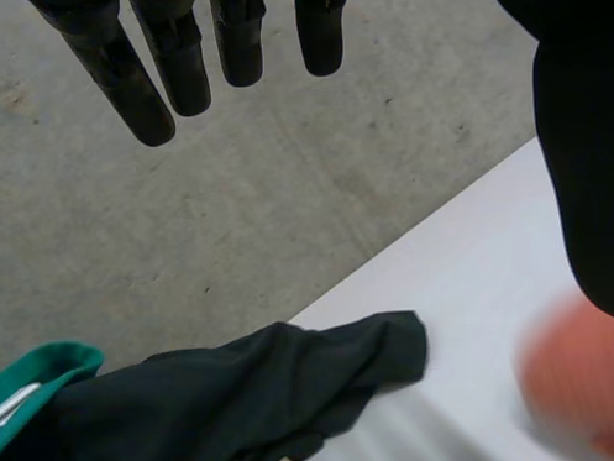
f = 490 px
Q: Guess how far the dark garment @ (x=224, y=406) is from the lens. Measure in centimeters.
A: 35.1 cm
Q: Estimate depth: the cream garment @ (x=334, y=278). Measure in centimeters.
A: I can't answer that: there isn't a cream garment in the photo.
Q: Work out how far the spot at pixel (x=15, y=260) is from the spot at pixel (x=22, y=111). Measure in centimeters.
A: 17.0 cm
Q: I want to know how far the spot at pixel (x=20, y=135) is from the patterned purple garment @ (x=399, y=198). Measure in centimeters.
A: This image doesn't seem to have a patterned purple garment in it.
